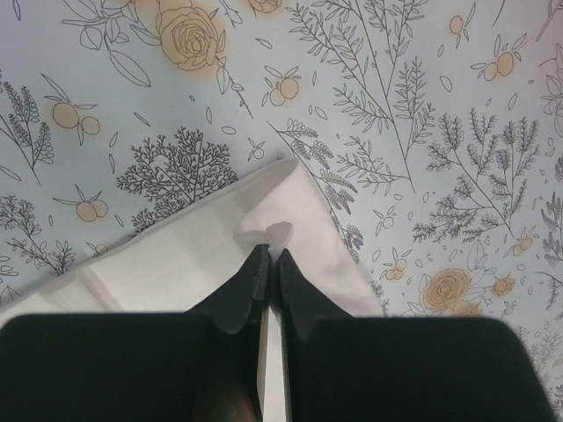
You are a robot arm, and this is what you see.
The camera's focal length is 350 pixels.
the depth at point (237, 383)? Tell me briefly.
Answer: 6.2 cm, roughly.
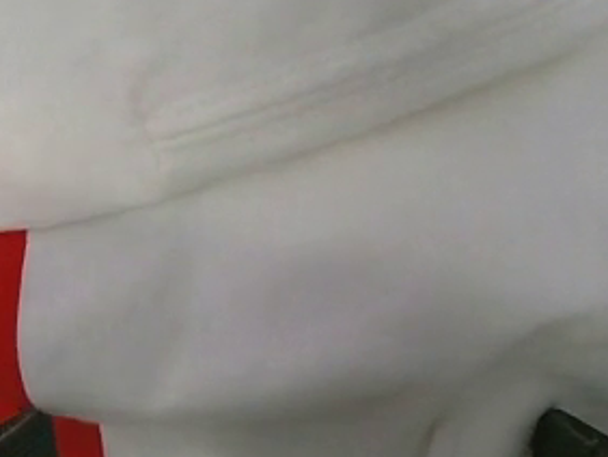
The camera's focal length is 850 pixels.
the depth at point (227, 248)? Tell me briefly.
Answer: 15.1 cm, roughly.
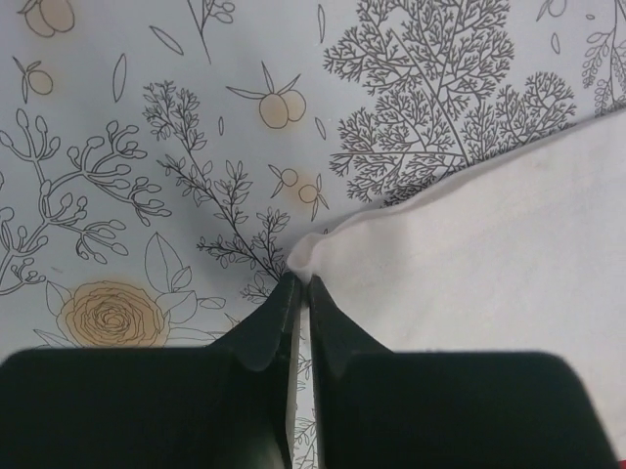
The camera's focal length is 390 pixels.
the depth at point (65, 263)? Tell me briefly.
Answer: 13.9 cm, roughly.
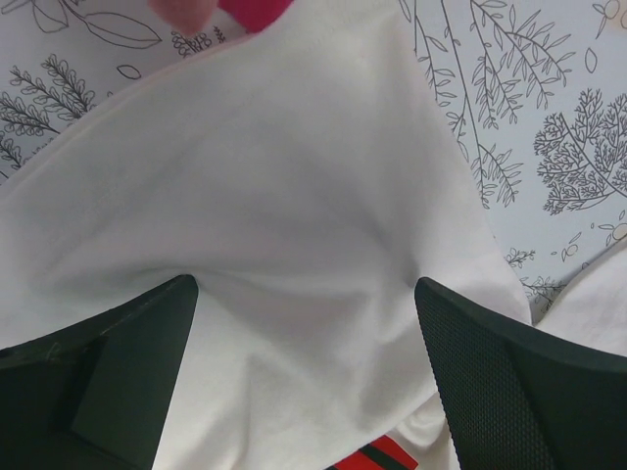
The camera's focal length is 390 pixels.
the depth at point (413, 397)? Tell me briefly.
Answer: 18.2 cm, roughly.
